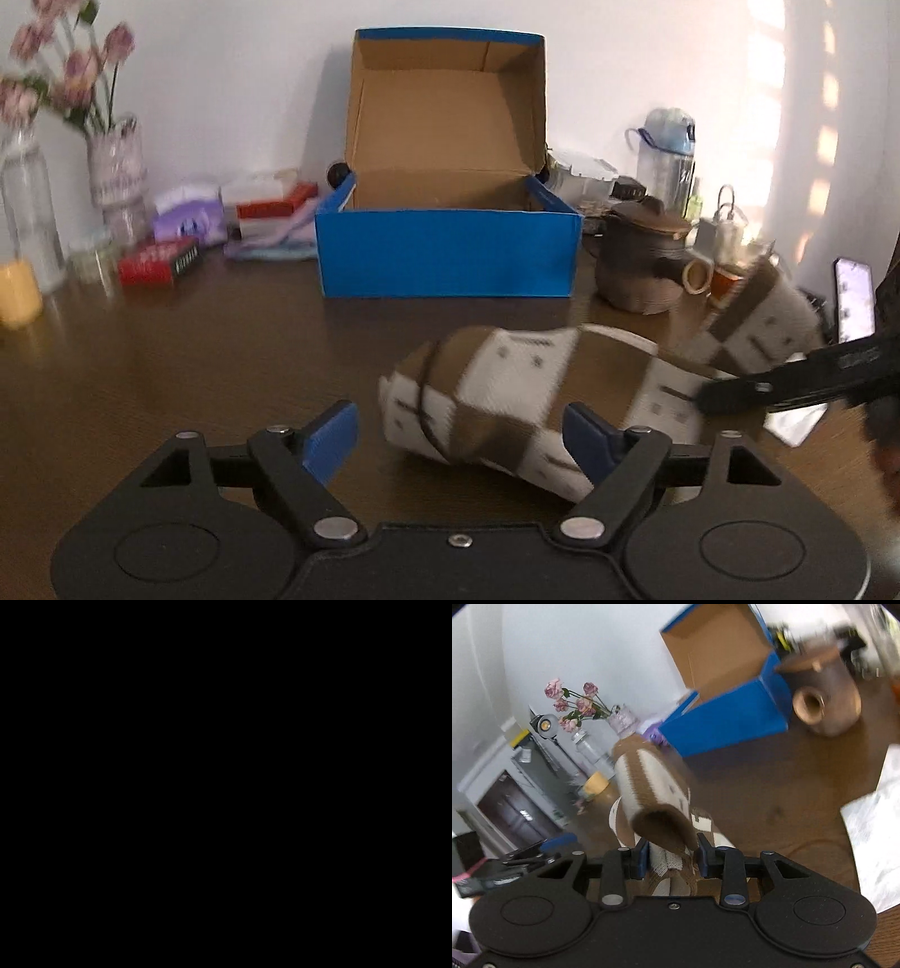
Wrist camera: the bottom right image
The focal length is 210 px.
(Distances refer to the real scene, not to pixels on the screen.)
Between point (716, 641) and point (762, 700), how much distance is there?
0.35m

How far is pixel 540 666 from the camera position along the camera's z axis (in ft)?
3.71

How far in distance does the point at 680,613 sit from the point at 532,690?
1.78 metres

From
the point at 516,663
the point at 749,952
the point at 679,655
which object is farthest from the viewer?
the point at 516,663

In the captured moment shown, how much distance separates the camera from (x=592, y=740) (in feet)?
3.11

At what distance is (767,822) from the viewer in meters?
0.19

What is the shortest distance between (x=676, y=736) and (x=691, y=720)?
76 mm

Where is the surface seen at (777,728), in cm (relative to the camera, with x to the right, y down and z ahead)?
(17.5, -10.0, 30.6)

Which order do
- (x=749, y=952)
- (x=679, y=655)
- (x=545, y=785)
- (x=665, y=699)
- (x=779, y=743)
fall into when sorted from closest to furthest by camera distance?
(x=749, y=952)
(x=779, y=743)
(x=679, y=655)
(x=665, y=699)
(x=545, y=785)

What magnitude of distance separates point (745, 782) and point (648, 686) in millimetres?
776

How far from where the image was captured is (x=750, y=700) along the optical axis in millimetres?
305

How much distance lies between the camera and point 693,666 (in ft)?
1.88

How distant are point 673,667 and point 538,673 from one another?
1281mm

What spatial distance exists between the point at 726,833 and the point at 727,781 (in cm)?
10.3

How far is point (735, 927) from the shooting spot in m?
0.04

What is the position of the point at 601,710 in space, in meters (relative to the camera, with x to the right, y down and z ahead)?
(-0.349, -0.377, 0.916)

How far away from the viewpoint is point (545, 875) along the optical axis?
0.07 meters

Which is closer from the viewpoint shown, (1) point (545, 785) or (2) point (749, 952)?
(2) point (749, 952)

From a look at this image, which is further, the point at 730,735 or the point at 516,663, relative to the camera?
the point at 516,663

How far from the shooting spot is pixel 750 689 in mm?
290

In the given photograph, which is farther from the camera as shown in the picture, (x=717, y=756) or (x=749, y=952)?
(x=717, y=756)

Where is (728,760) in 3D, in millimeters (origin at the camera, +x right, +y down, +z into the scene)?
(96, -47, 347)

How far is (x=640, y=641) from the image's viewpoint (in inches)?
26.95
